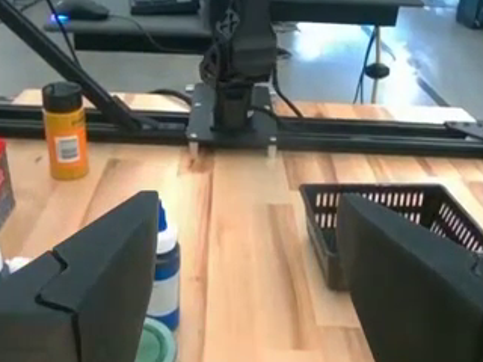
Sorting the image centre and the green-lidded jar by x descending, which comes first, the object or the centre? -> the centre
Which half of the frame is the better place to drop a tool that must not touch the green-lidded jar, right or left? -> right
